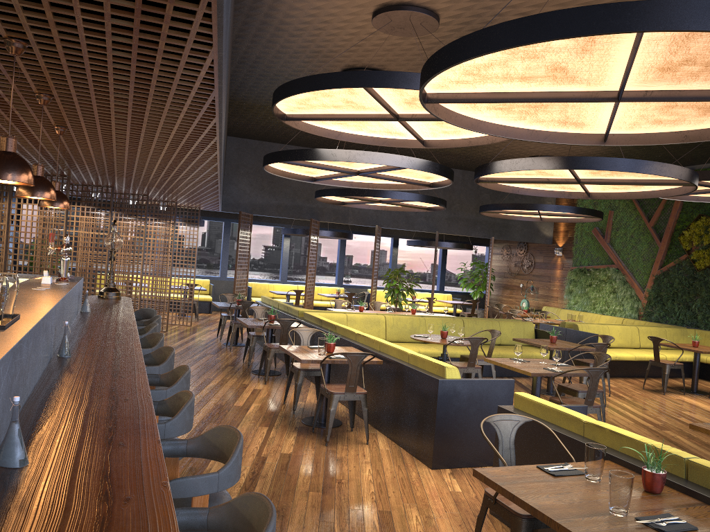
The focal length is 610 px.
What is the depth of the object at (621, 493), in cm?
270.9
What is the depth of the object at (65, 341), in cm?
357.2
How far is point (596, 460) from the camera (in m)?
3.080
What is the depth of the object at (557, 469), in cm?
326.1
